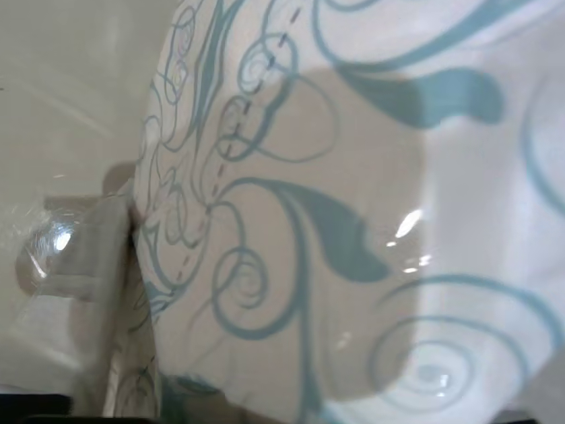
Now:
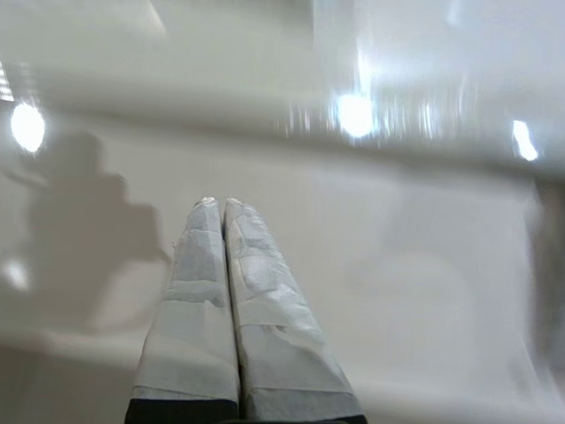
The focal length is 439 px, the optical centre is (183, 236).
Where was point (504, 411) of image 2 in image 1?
out of view
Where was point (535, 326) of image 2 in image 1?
out of view
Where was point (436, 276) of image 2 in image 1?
out of view
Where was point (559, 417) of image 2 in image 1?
out of view
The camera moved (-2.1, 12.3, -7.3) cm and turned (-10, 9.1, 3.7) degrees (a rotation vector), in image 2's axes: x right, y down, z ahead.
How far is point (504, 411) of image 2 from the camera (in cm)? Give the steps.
Match in image 1: out of view, so can't triangulate
Depth ≈ 45.4 cm
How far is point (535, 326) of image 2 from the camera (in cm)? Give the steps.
Match in image 1: out of view, so can't triangulate
Depth ≈ 43.0 cm
